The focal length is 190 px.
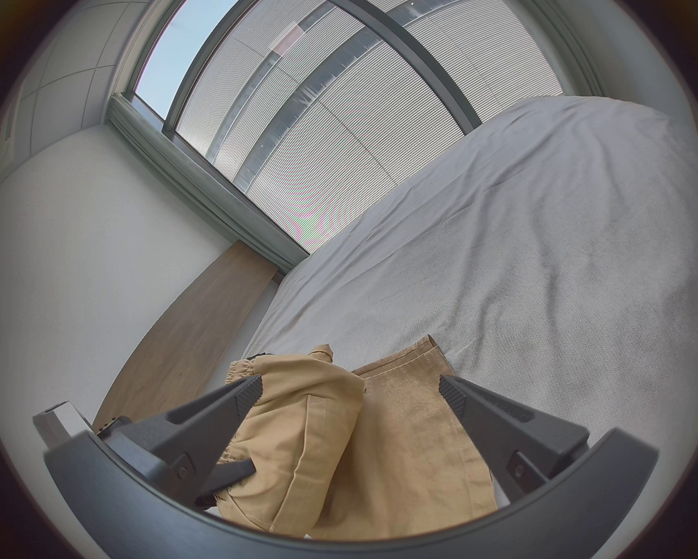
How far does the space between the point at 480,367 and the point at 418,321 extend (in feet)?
0.403

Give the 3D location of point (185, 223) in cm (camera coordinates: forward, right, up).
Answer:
(111.2, -119.2, 40.8)

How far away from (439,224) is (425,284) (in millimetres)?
181

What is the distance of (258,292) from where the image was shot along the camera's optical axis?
49.43 inches

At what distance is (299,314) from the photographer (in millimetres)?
688

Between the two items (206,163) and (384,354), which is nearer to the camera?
(384,354)

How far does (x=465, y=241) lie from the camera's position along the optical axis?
319mm

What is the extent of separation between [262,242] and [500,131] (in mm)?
1485

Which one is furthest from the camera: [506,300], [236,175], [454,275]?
[236,175]

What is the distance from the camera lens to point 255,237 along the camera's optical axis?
1.301m

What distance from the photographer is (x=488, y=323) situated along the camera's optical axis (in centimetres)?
19.9

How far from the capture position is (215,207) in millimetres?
1152

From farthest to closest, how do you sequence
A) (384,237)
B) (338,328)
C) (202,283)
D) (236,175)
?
(236,175) > (202,283) > (384,237) > (338,328)

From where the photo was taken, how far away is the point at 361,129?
36.96 inches

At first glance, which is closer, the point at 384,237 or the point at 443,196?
the point at 443,196

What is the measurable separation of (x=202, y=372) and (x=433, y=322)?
1.075 meters

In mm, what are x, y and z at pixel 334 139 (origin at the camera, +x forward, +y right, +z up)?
(988, -89, 831)

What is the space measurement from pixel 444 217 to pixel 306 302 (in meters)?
0.545

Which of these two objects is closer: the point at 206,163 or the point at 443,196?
the point at 443,196

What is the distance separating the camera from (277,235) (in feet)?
4.281

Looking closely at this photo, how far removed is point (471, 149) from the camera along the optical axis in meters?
0.573

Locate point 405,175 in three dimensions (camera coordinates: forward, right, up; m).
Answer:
(1.064, 0.345, 0.636)

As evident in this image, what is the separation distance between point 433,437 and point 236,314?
120.4cm
